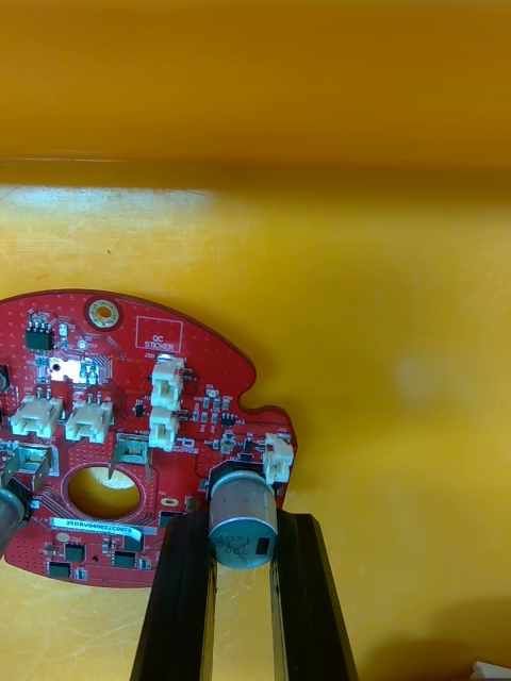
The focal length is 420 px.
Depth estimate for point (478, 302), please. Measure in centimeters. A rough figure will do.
About 10 cm

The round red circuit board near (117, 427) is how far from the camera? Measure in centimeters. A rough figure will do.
About 10 cm

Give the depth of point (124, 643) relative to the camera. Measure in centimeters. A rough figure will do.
About 13 cm

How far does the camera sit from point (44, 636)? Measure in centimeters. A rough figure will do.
About 13 cm

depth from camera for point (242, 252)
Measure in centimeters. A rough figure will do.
About 10 cm

